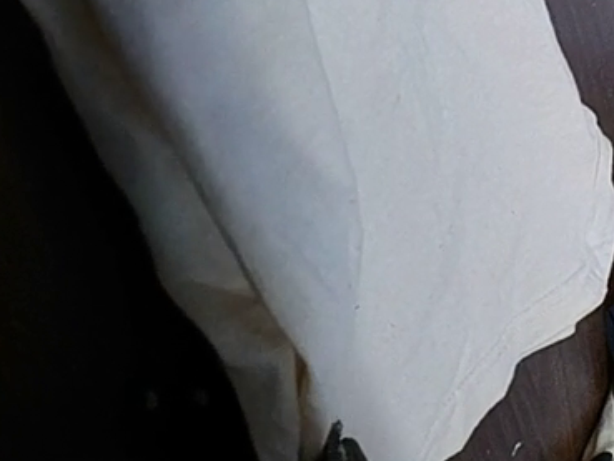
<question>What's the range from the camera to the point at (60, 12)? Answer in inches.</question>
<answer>2.8 inches.</answer>
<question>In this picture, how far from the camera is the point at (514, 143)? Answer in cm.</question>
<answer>16.0 centimetres.</answer>
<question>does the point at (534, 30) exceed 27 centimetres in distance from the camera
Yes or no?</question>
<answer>No.</answer>
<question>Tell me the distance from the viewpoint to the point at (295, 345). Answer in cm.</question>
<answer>8.9 centimetres.</answer>
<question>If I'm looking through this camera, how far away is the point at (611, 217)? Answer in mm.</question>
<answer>211 millimetres.</answer>
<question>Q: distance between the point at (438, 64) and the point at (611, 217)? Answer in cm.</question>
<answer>12.6 centimetres.</answer>
